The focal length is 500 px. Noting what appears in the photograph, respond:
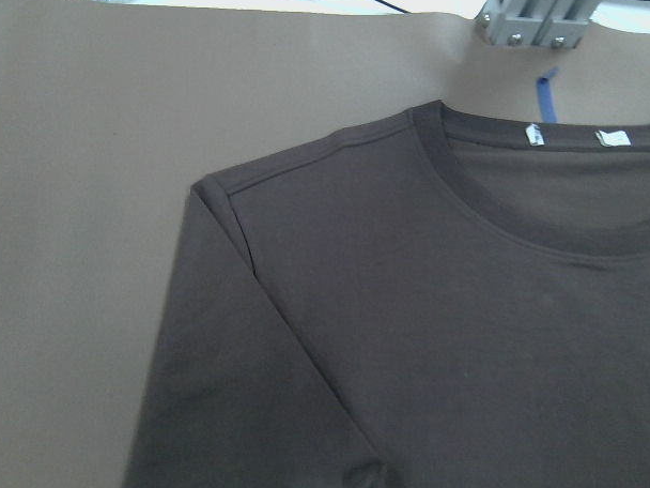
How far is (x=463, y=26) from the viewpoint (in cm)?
36.6

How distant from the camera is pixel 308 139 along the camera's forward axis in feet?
1.024

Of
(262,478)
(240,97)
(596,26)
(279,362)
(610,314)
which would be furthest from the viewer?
(596,26)

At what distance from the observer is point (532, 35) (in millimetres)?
350

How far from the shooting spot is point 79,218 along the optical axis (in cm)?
27.4

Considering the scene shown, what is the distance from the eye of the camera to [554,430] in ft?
0.787

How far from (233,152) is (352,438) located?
0.579ft

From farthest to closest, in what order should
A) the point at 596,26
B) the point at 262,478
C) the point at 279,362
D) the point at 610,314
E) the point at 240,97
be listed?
the point at 596,26 → the point at 240,97 → the point at 610,314 → the point at 279,362 → the point at 262,478

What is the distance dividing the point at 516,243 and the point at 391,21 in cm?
18.9

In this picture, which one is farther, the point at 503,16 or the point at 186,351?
the point at 503,16

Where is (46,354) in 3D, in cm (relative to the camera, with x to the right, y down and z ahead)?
(-13.4, 5.3, 23.9)

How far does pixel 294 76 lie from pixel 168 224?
0.134 meters

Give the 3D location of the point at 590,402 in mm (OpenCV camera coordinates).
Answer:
(134, 80, 248)

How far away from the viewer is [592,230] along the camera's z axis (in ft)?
0.975

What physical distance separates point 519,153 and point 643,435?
174mm

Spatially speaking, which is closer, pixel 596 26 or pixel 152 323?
pixel 152 323

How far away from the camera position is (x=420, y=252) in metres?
0.280

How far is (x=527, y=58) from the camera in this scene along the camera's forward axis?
1.172ft

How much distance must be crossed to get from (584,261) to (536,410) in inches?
3.76

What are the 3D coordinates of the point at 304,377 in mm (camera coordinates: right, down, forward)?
(-10, 65, 242)

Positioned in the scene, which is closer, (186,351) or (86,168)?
(186,351)

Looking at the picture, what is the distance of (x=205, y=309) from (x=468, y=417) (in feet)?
0.464

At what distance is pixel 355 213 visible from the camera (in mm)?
289
